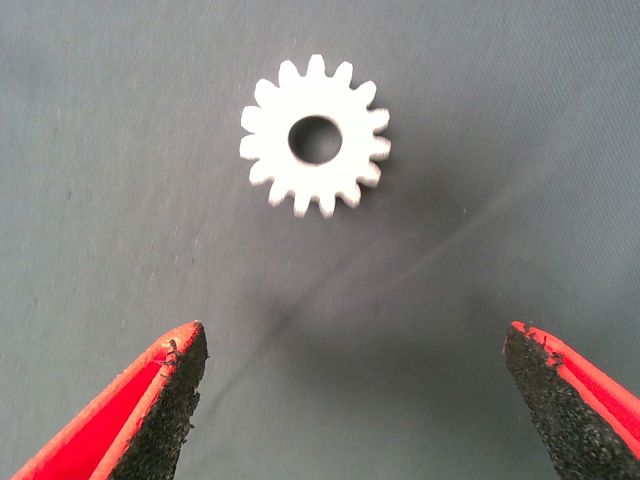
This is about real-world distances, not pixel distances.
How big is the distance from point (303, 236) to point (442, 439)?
0.343 ft

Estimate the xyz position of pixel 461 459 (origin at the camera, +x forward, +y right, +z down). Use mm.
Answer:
(163, 59, 91)

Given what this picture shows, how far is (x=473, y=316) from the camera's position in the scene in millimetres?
145

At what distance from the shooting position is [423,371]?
152mm

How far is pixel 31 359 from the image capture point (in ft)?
0.50

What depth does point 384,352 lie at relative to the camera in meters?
0.15

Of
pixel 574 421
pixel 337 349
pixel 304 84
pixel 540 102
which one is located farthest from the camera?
pixel 337 349

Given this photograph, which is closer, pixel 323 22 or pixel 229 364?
pixel 323 22

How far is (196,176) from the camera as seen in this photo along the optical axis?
13.3 centimetres

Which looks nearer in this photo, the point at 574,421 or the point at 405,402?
the point at 574,421

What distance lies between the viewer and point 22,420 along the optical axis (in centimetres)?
16.1

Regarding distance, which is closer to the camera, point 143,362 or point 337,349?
point 143,362

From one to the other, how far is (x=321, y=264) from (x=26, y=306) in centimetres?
11.6

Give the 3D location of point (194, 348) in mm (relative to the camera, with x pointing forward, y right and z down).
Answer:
(86, -29, 23)

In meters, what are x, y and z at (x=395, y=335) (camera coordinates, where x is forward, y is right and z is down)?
(0.148, 0.028, 0.034)

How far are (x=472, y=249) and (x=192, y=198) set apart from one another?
10.1 cm

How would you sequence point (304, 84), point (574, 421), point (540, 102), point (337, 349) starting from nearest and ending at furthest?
point (574, 421) → point (304, 84) → point (540, 102) → point (337, 349)

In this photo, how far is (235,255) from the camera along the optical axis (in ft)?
0.46

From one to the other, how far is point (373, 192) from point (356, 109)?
0.04 m

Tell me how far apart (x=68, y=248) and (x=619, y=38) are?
19.9cm

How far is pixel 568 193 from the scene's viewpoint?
132 mm

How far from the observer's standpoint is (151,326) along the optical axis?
0.487 ft

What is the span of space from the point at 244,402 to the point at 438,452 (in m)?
0.09
